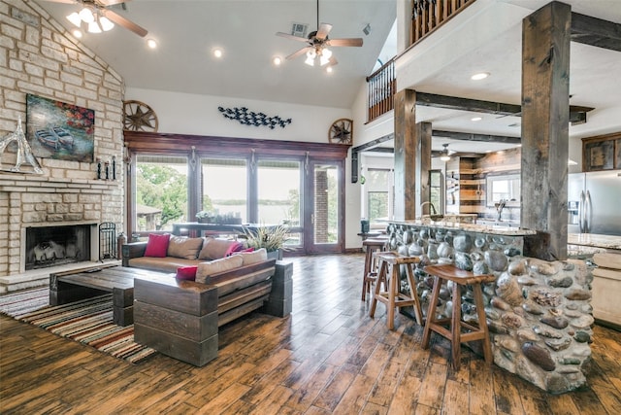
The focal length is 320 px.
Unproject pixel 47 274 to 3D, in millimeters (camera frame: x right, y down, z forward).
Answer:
(-4085, 1038, 4887)

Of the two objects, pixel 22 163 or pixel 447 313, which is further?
pixel 22 163

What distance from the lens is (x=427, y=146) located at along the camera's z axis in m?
5.35

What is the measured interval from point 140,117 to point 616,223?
8.54 meters

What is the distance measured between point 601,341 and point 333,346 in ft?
8.14

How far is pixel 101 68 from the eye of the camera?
5.90 m

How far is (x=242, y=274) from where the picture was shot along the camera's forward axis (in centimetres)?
304

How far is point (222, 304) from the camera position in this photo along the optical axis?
2814 mm

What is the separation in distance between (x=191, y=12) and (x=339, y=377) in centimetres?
600

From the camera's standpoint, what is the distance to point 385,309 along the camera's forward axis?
3.77 meters

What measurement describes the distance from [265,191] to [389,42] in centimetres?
576

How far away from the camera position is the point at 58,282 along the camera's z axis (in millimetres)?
3770

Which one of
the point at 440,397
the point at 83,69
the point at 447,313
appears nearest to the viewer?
the point at 440,397

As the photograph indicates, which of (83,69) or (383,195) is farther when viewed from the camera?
(383,195)

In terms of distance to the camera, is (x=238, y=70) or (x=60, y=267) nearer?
(x=60, y=267)

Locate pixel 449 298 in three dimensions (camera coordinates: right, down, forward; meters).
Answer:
(1.35, 0.88, 3.05)

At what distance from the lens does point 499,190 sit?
776 cm

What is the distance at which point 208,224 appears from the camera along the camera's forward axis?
5.57 metres

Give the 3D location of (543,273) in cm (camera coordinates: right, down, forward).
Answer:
(166, 47, 224)

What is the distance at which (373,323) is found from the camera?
3348mm

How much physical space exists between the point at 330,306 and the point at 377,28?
5.28 metres

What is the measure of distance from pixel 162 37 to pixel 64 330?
16.6ft

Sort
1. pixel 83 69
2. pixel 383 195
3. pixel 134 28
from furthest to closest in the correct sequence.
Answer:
pixel 383 195 → pixel 83 69 → pixel 134 28
